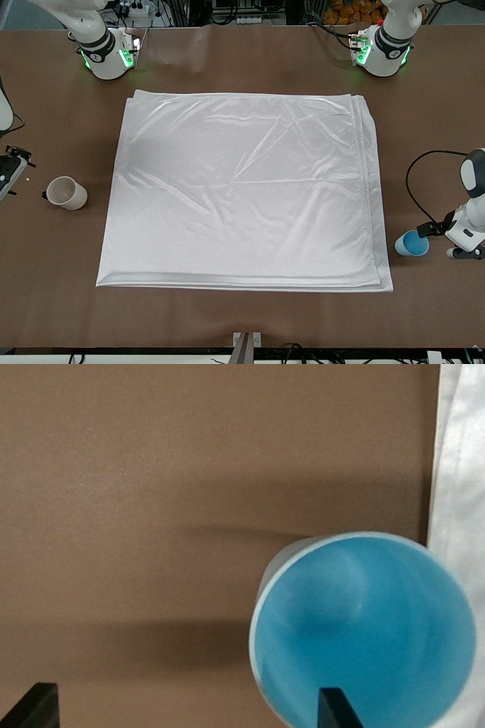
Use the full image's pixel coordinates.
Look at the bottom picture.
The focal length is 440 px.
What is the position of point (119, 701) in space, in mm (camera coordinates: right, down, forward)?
(-67, 84, 235)

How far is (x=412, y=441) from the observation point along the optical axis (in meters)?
0.226

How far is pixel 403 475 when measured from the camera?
228mm

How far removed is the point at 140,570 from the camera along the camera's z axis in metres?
0.228

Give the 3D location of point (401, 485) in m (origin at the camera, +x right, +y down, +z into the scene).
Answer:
(0.080, -0.031, 0.229)

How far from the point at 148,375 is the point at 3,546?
0.116 meters

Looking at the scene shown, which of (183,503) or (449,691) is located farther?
(183,503)

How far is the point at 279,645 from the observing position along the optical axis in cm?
21.9

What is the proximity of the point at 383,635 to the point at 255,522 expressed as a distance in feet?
0.269

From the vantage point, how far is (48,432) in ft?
0.716

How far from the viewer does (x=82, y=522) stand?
0.224 m

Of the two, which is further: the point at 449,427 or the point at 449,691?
the point at 449,427

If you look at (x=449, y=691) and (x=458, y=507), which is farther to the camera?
(x=458, y=507)

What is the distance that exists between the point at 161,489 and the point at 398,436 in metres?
0.123

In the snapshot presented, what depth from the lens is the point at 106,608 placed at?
22.9cm

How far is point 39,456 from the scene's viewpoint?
0.219 meters

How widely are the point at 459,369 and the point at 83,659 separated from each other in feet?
0.789
